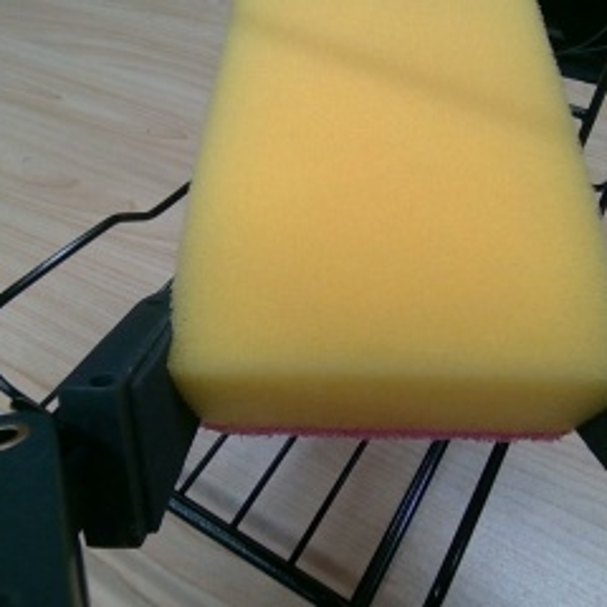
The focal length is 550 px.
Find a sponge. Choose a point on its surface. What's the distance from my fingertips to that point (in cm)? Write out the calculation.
Where the fingertips would meet: pixel (381, 335), depth ~ 11.2 cm
Sponge: pixel (395, 304), depth ~ 7.8 cm
Forward = object depth - fingertip depth = 7.8 - 11.2 = -3.4 cm
Right of the fingertips ~ -0.1 cm
Down from the fingertips ~ -0.6 cm
Distance = sqrt(forward**2 + right**2 + down**2) = sqrt((-3.4)**2 + (-0.1)**2 + (-0.6)**2) = 3.5 cm
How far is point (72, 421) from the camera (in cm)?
6.7
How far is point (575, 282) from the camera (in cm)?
8.0
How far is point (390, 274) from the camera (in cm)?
8.0
